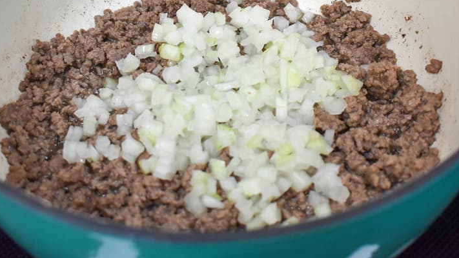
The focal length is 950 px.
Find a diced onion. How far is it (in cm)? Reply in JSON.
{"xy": [225, 111], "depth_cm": 47.5}
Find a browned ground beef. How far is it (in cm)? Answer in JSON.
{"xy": [153, 200], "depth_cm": 44.3}
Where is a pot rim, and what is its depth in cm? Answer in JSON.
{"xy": [235, 234], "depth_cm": 33.6}
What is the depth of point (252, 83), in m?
0.49
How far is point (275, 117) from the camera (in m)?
0.48
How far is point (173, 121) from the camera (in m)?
0.47
